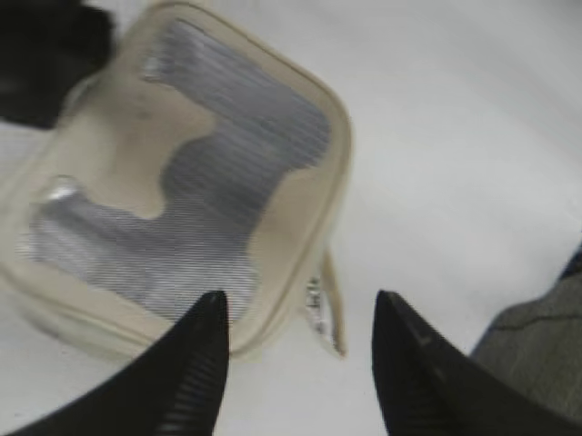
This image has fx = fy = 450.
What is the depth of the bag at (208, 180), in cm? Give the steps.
True span ~ 16.8 cm
Edge pixels: (9, 180), (344, 180)
Span in the image = 344 - 9 = 335 px
Distance from the camera = focal length * true span / span in the image = 450 * 16.8 / 335 = 22.6 cm
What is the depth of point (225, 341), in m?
0.112
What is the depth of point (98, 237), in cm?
21.7
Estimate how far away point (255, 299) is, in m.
0.215
